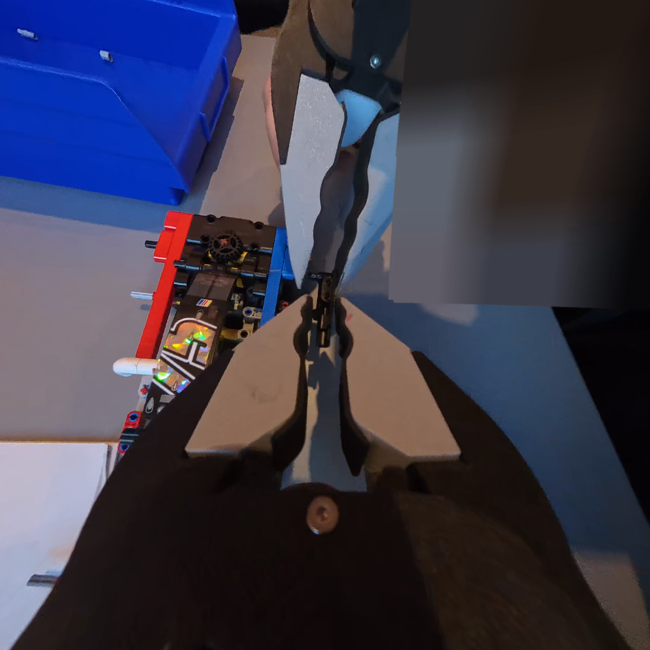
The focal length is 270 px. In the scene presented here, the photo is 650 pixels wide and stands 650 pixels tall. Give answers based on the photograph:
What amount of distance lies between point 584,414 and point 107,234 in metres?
0.41

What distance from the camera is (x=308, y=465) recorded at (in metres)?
0.18

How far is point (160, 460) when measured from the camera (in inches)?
2.46

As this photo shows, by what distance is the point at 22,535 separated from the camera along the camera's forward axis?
150mm

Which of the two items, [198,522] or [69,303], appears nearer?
[198,522]

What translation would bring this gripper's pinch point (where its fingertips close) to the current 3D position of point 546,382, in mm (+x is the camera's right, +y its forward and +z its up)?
(185, 75, -63)

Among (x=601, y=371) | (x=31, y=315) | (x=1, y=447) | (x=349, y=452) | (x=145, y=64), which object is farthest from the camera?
(x=145, y=64)

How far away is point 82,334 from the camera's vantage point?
19.3cm

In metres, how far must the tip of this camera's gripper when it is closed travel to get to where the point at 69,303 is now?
0.19

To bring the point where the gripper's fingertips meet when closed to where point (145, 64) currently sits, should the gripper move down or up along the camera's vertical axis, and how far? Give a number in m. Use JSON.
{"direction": "up", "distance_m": 0.265}

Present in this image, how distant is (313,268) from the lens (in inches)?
9.30

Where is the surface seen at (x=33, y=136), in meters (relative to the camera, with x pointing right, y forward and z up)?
(-0.196, 0.184, 0.127)

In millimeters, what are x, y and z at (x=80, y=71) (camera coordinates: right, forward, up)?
(-249, 277, 257)

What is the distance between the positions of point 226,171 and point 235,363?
244mm

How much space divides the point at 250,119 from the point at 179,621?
0.37 meters

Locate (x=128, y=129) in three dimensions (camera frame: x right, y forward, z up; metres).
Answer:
(-0.123, 0.171, 0.123)

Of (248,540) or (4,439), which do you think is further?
(4,439)

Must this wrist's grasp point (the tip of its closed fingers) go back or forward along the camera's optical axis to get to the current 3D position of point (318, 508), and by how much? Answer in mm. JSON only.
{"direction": "back", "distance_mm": 100}

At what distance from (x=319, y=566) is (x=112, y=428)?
0.630 feet

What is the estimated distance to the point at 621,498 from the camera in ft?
0.66

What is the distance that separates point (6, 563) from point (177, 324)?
0.524ft

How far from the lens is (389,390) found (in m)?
0.08

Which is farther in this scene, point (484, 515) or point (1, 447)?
point (1, 447)

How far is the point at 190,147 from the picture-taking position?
209mm

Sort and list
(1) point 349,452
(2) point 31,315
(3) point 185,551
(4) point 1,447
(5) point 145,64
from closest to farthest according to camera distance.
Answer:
(3) point 185,551 → (1) point 349,452 → (4) point 1,447 → (2) point 31,315 → (5) point 145,64

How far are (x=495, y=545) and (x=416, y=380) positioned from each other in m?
0.04

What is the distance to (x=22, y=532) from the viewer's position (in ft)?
0.49
